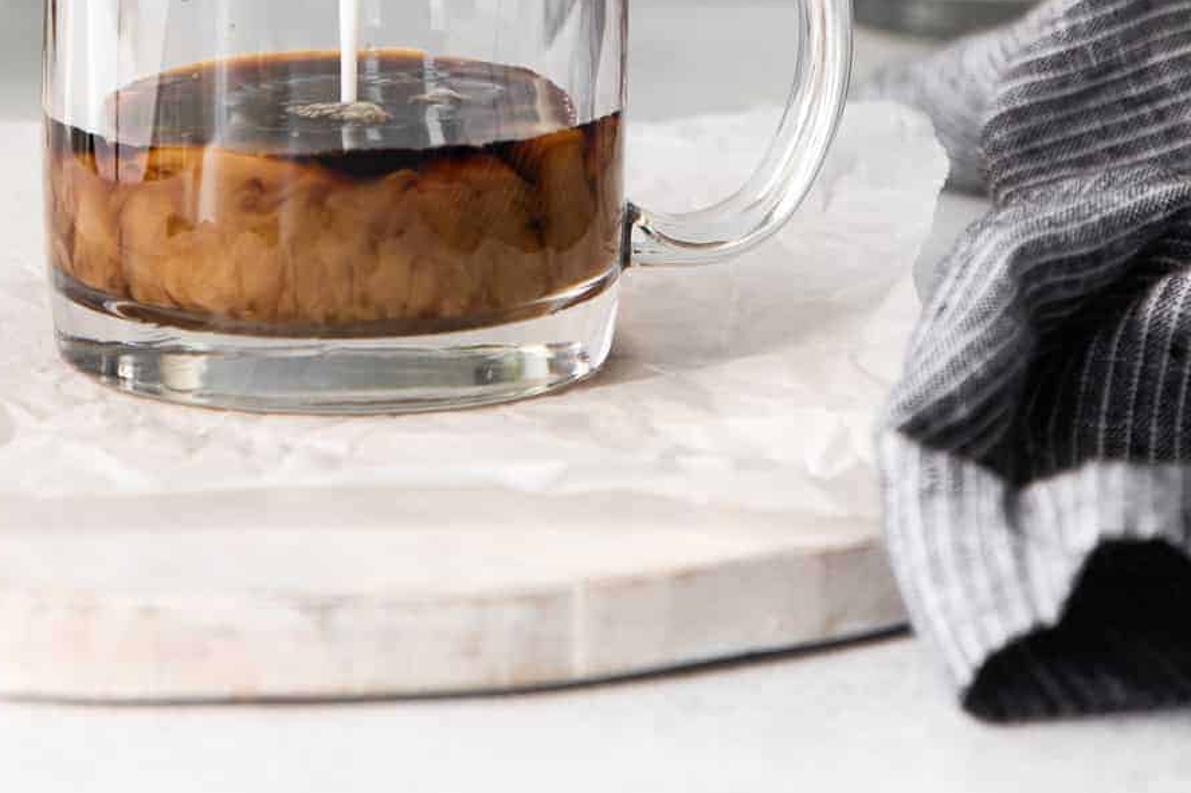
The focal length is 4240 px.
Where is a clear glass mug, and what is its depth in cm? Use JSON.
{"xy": [450, 57], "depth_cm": 60.5}
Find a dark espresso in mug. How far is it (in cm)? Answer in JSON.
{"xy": [339, 197], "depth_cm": 59.0}
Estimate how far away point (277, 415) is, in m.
0.602
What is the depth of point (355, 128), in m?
0.593
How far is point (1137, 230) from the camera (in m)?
0.609
